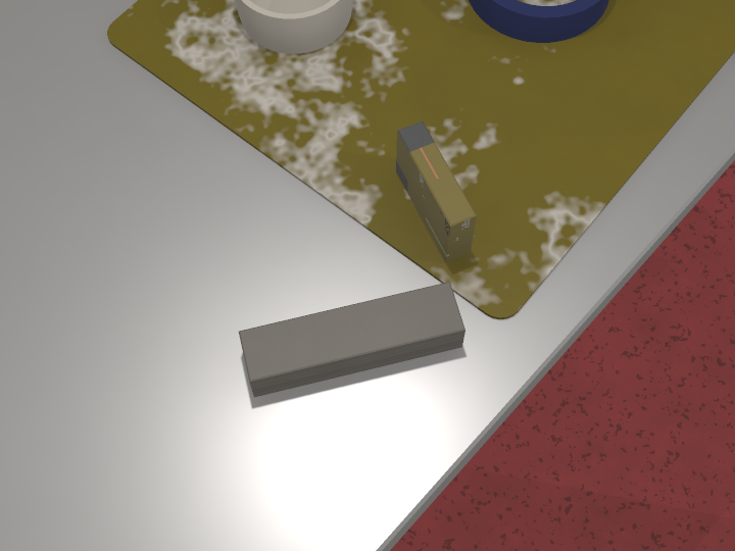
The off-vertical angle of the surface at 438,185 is 90 degrees.
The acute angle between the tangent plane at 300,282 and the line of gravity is 90 degrees.
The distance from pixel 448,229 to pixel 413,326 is 5.5 cm.
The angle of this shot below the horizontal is 64 degrees.
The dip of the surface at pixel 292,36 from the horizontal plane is 87 degrees.
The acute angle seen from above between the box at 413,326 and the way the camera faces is 77 degrees.
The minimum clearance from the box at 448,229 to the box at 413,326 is 2.2 cm.
